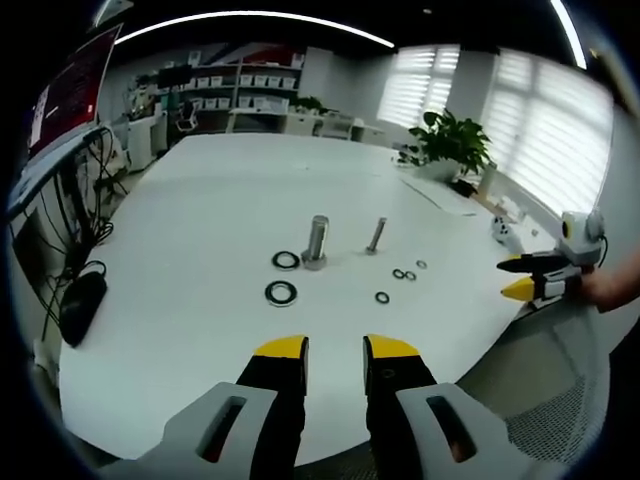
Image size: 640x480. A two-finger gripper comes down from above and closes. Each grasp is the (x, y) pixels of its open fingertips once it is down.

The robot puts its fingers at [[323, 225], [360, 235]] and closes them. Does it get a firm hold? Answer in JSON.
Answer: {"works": false, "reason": "misses"}

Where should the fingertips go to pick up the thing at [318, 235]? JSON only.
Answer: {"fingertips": [[299, 241], [334, 238]]}

